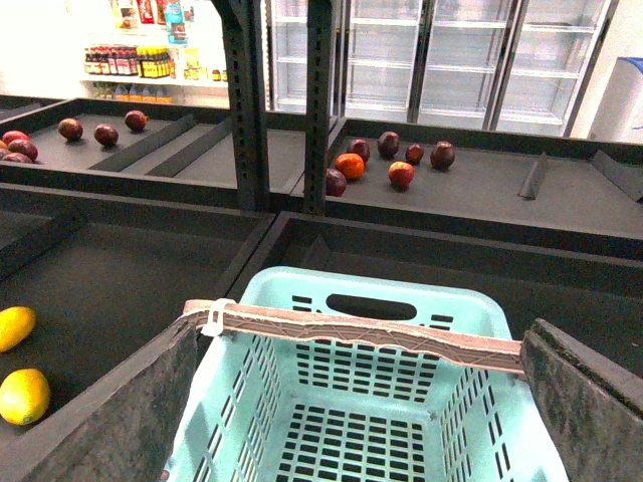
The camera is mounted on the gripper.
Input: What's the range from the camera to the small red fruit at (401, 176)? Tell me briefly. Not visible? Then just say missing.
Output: Close to 1179 millimeters.
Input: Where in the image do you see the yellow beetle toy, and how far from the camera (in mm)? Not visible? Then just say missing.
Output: missing
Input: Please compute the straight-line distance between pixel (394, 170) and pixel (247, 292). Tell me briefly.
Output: That's roughly 833 millimeters.
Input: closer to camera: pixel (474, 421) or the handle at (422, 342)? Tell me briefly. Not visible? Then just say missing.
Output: It's the handle at (422, 342).
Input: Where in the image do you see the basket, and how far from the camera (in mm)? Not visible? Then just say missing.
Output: (442, 299), 460 millimeters
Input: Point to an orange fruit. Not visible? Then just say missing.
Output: (351, 166)
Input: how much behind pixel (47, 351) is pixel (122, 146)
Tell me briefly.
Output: Depth difference is 788 millimeters.
